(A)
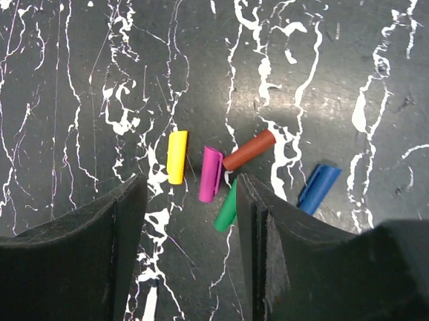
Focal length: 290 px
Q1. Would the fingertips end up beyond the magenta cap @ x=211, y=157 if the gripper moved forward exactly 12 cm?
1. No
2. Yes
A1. 2

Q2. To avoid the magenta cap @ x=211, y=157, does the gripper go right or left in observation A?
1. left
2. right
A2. 1

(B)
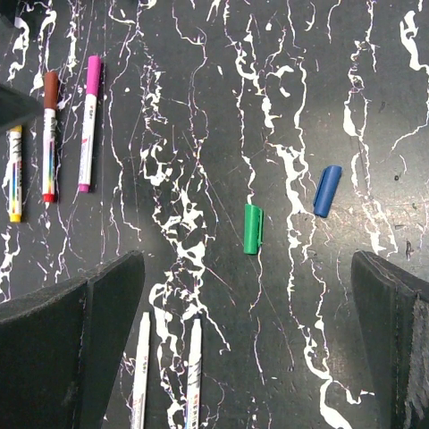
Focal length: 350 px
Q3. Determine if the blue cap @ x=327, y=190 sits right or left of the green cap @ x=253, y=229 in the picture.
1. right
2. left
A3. 1

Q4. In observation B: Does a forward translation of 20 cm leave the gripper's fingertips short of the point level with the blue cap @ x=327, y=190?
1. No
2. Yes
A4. 1

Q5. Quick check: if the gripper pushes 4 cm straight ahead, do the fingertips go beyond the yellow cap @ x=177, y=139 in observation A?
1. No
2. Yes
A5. 1

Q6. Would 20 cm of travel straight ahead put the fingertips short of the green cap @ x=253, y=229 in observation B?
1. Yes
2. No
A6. 2

